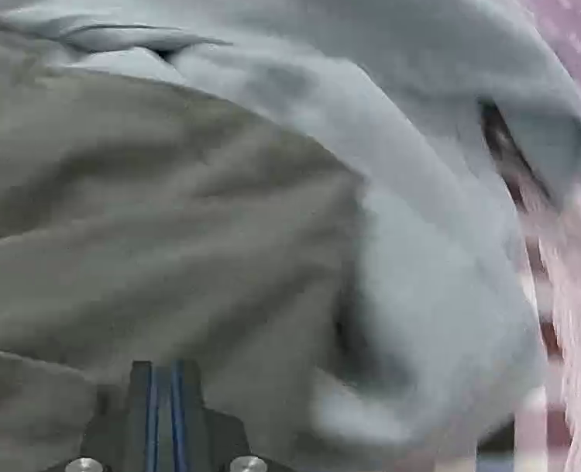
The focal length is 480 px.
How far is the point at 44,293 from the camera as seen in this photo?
0.143m

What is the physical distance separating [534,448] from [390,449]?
0.118m

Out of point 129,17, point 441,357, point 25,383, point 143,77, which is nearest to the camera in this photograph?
point 25,383

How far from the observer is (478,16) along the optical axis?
0.829ft

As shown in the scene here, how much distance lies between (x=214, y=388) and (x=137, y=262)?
0.164ft

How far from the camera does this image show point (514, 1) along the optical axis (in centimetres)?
26.6

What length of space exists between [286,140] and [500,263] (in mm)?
101

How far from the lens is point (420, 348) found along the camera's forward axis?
154 mm

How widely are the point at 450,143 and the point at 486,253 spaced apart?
0.115 meters

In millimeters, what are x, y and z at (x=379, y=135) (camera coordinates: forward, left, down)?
(205, -40, -43)

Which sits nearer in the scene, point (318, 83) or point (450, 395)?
point (450, 395)

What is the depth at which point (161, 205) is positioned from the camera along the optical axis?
0.543 feet

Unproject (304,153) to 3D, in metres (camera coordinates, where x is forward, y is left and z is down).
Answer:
(0.185, -0.006, -0.032)

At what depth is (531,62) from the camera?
0.248 m

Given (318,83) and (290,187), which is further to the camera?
(318,83)

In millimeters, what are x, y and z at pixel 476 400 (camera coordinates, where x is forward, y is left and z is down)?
(156, -70, 56)

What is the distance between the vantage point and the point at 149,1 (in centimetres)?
25.6

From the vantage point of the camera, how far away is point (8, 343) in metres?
0.132

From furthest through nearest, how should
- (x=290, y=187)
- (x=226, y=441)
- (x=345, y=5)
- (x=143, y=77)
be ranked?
(x=345, y=5) > (x=143, y=77) > (x=290, y=187) > (x=226, y=441)

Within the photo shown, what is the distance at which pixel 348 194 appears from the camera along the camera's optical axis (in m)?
0.175

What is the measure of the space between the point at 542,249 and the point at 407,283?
0.517 ft

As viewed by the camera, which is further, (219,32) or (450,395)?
(219,32)

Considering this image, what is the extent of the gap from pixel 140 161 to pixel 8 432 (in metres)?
0.109
